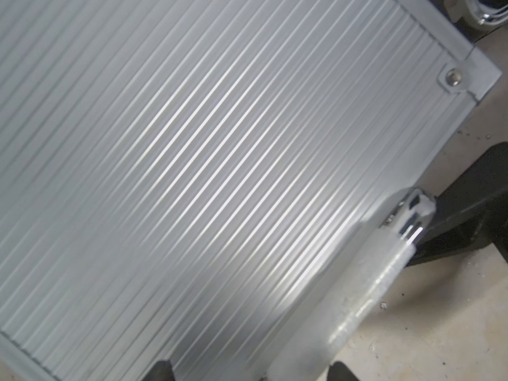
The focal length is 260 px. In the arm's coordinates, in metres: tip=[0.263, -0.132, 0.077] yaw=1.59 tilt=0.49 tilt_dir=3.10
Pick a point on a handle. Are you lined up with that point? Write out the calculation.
Handle: pixel (346, 297)
Where the gripper would land: (242, 367)
Error right in the image ≈ 0.035 m
Error up in the image ≈ 0.025 m
Image right, in the arm's axes = (cos(yaw), sin(yaw)) = (cos(1.59), sin(1.59)) = (-0.019, 1.000)
Image up, in the arm's axes = (-sin(yaw), cos(yaw)) = (-1.000, -0.019)
Move = error right · image right + error up · image up = 0.035 · (-0.019, 1.000) + 0.025 · (-1.000, -0.019) = (-0.026, 0.035) m
New position = tip + move = (0.263, -0.132) + (-0.026, 0.035) = (0.237, -0.097) m
Length of the move = √((-0.026)² + 0.035²) = 0.044 m
Lined up (within 0.02 m)? 0.044 ≥ 0.02, so no
